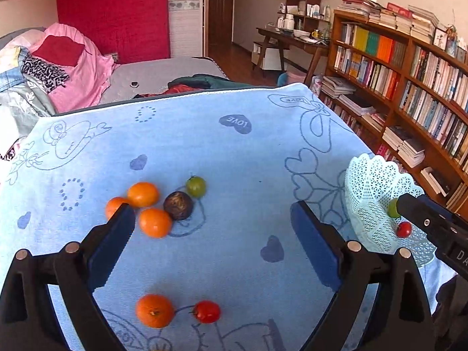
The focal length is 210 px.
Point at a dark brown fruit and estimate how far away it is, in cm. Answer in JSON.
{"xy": [178, 204], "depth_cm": 25.6}
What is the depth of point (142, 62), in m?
2.086
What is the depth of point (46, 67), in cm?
92.6
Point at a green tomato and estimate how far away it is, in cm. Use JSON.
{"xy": [195, 186], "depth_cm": 28.1}
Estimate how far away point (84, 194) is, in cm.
27.4
